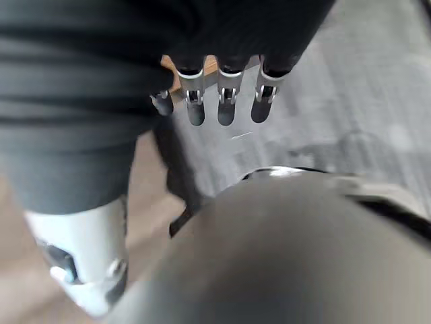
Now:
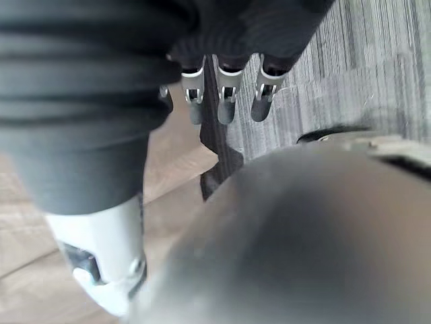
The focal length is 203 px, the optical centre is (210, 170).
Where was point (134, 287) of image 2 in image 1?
on the gripper
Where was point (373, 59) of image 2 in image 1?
[312, 111]
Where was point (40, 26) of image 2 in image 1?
on the gripper
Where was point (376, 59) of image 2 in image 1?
[315, 111]
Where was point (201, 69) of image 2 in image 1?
on the gripper
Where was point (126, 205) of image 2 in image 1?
on the gripper
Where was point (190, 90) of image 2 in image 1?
on the gripper
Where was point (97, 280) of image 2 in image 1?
on the gripper
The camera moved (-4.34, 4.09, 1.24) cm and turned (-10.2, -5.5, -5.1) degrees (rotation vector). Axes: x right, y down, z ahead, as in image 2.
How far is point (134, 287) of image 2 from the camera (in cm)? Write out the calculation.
Match in image 1: it moves with the camera, so can't triangulate
Estimated depth: about 8.4 cm
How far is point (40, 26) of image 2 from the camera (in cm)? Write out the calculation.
Match in image 1: it moves with the camera, so can't triangulate
Estimated depth: about 4.0 cm
